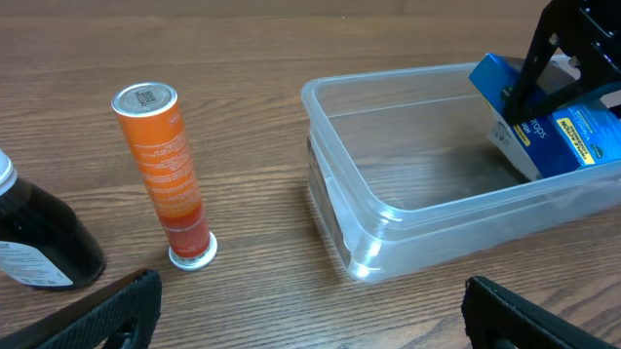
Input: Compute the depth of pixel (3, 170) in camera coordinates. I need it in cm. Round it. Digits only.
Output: 15
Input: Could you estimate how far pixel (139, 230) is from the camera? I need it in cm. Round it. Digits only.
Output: 25
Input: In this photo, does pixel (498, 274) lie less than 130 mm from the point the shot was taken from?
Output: No
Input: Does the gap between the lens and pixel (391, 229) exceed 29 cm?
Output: No
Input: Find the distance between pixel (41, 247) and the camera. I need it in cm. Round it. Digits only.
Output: 17
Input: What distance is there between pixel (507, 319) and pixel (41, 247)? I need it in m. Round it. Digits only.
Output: 0.22
